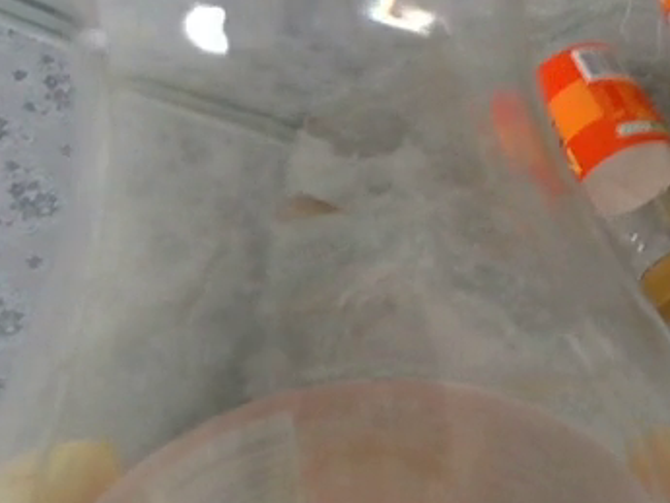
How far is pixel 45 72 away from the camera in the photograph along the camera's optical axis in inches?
29.96

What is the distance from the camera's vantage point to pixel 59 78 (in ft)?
2.518

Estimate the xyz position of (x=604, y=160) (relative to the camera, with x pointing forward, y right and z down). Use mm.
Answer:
(363, 132, -45)

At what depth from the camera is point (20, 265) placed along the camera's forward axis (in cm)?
73.4

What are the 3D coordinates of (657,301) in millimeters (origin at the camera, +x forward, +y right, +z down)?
(340, 146, 23)

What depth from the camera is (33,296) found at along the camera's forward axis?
29.07 inches

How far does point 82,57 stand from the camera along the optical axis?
780mm

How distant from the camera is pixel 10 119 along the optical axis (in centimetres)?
74.0

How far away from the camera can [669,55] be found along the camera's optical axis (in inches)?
16.22

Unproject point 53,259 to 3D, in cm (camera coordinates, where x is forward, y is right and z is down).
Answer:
(75.1, -27.3, 0.6)

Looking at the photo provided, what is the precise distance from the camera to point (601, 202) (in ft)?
1.250

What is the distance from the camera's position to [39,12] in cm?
74.2
